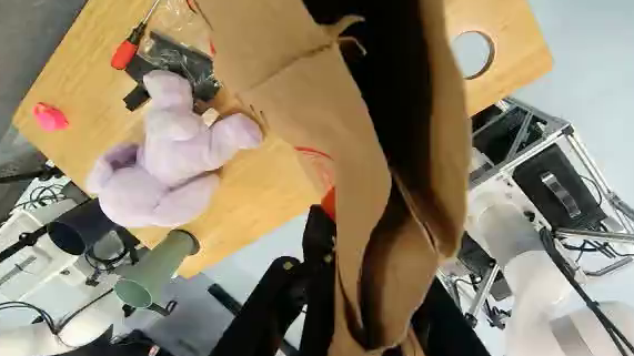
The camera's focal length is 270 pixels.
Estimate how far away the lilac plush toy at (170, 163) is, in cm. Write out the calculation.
True size: about 23.4 cm
Endpoints: (132, 228), (199, 115)
Size in the image = sqrt((199 - 132)^2 + (228 - 115)^2) = 131 px
Depth = focal length * true size / size in the image = 270 * 23.4 / 131 = 48.2 cm
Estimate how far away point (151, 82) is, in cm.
47.8
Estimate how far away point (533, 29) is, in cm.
44.0
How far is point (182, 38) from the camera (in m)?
0.499
